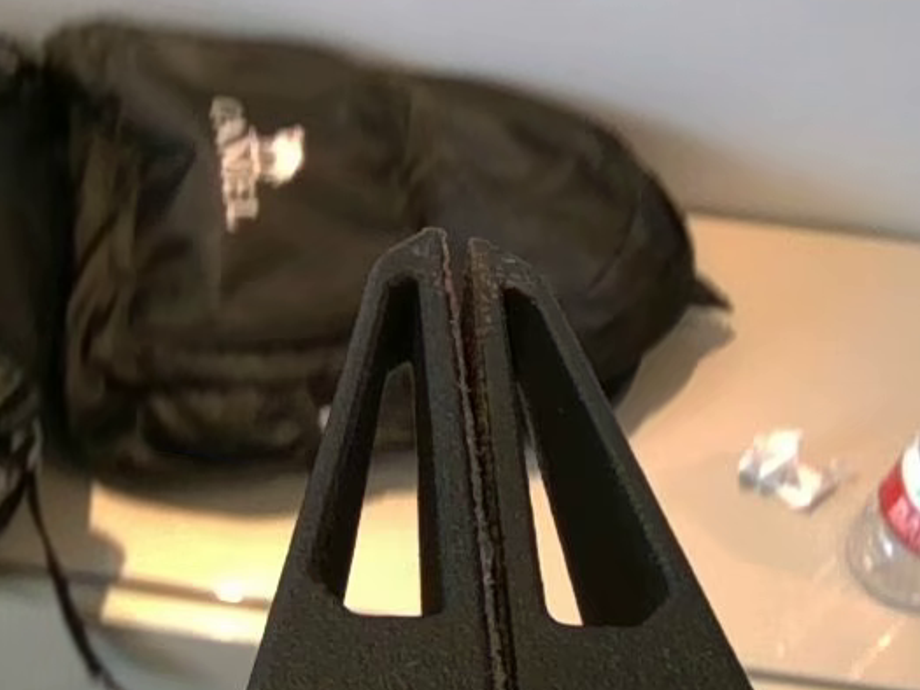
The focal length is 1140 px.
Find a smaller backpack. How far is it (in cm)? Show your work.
Position in the image: (270, 153)
Opposite edges: (75, 254), (678, 213)
Span in pixels = sqrt((678 - 75)**2 + (254 - 213)**2) = 604 px
Physical span ~ 36.3 cm
Depth = focal length * physical span / span in pixels = 1140 * 36.3 / 604 = 68.5 cm
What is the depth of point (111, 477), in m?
0.664
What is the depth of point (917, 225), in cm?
79.7
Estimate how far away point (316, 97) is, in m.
0.688
